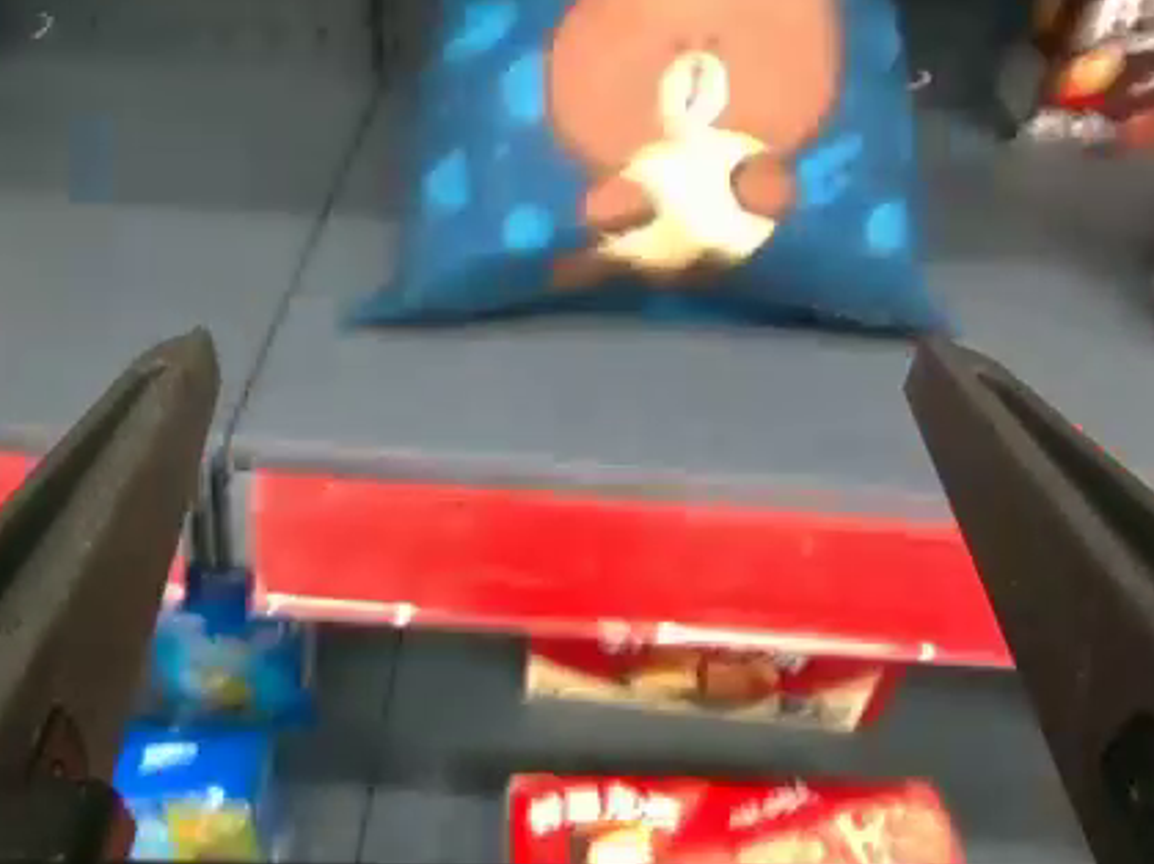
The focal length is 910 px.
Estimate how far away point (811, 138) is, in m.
0.238
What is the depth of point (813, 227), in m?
0.249
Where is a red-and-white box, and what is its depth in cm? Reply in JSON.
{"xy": [593, 821], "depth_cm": 46.6}
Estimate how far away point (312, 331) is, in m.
0.288
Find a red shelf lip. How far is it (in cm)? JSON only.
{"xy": [403, 554], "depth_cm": 25.6}
